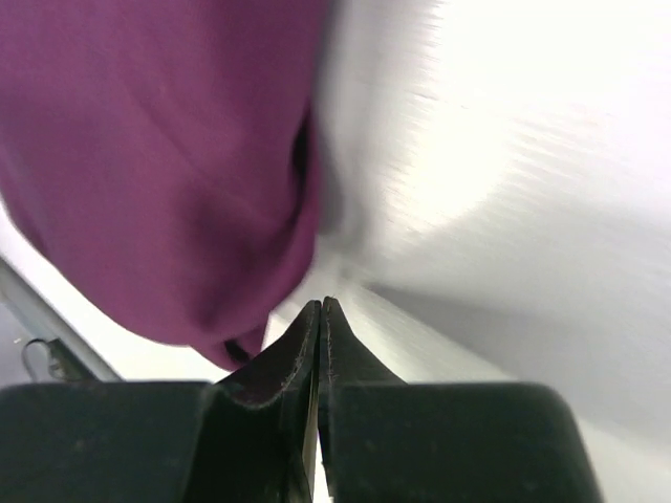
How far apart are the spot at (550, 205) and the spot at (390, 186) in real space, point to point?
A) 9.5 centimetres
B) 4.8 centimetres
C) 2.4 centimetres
B
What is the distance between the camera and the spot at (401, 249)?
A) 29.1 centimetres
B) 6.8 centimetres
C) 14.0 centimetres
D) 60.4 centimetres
C
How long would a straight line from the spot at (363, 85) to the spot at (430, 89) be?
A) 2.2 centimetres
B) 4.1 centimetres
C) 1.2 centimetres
A
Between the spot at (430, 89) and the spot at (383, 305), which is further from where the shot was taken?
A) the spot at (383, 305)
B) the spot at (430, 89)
A
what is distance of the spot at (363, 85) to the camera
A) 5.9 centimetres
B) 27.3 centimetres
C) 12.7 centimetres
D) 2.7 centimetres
C
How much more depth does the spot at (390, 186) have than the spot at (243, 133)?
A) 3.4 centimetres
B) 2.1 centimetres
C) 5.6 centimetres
B
